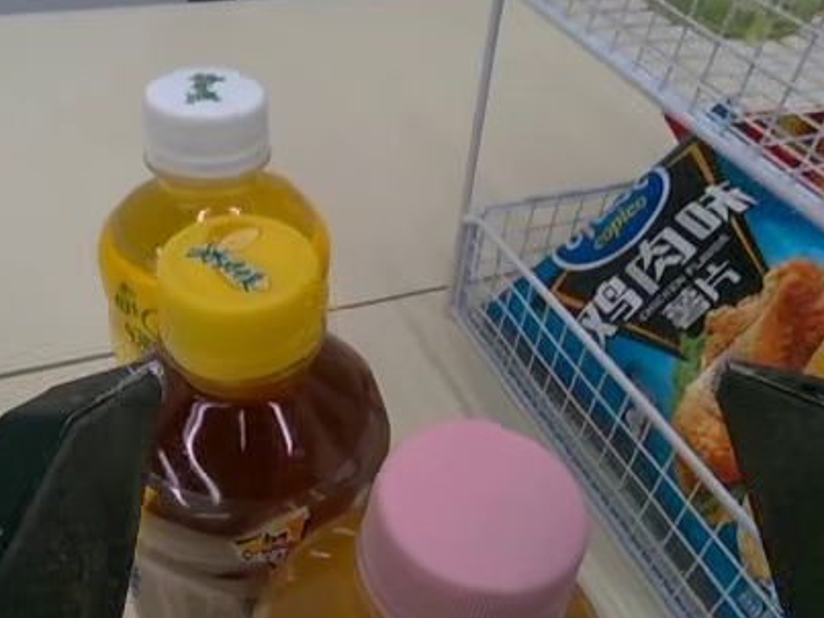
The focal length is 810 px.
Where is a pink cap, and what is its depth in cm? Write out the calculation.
Pixel: (467, 539)
Edge pixels: (367, 511), (575, 580)
Size in pixels = sqrt((575 - 367)^2 + (580 - 511)^2) = 219 px
Real size ≈ 2.7 cm
Distance = focal length * real size / size in pixels = 810 * 2.7 / 219 = 10.0 cm
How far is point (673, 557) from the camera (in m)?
0.27
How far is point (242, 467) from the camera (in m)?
0.15
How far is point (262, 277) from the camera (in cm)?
13.9
